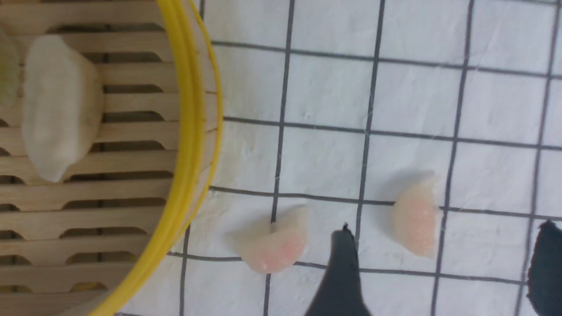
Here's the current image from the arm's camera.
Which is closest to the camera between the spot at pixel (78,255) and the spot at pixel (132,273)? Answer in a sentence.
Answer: Pretty sure it's the spot at pixel (132,273).
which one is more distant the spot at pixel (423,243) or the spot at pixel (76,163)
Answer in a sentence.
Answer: That's the spot at pixel (423,243).
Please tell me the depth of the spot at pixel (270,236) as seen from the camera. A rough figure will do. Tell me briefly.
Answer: Approximately 217 millimeters.
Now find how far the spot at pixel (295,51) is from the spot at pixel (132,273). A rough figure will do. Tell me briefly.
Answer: Just about 138 millimeters.
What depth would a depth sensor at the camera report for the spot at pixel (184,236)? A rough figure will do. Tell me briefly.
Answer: Depth: 228 millimeters.
